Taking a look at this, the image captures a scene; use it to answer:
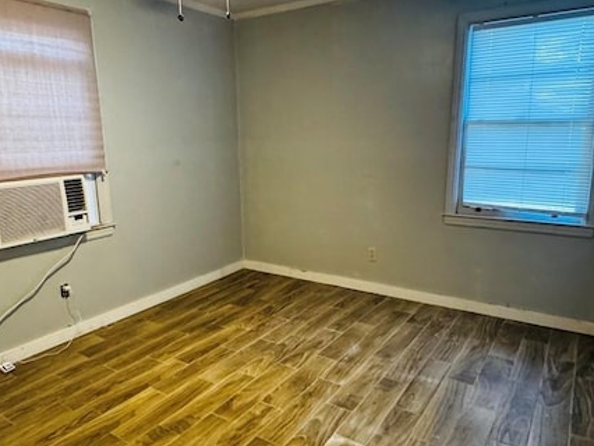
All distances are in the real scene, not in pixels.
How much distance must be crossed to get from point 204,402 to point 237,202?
2.54m

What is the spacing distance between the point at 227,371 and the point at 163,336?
2.39 feet

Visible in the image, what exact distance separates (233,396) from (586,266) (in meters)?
2.54

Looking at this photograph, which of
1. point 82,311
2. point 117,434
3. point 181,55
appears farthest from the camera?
point 181,55

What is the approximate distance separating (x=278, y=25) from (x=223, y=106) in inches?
35.0

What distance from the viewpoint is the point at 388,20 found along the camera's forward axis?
3583 mm

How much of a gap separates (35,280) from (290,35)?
2935 mm

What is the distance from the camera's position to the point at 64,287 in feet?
9.98

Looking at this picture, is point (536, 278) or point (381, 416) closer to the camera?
point (381, 416)

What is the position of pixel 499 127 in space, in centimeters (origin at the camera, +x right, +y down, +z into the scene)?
(147, -69, 331)

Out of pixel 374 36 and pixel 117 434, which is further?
pixel 374 36

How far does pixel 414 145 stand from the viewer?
3645 mm

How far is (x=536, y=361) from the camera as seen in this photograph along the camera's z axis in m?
2.83

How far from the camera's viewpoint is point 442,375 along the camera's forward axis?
2665mm

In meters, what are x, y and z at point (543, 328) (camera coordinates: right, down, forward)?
(1.79, 0.78, 3.30)

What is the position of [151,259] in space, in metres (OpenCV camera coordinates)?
(-1.25, 0.32, 3.69)

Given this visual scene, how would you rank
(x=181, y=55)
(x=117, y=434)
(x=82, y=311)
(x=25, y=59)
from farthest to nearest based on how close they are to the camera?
(x=181, y=55) > (x=82, y=311) > (x=25, y=59) > (x=117, y=434)

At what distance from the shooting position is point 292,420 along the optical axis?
2231 millimetres

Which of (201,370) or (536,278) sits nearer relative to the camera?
(201,370)

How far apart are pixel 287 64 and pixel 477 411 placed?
319cm

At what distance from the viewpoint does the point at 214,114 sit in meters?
4.19

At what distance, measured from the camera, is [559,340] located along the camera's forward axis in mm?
3106

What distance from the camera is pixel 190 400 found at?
2391mm
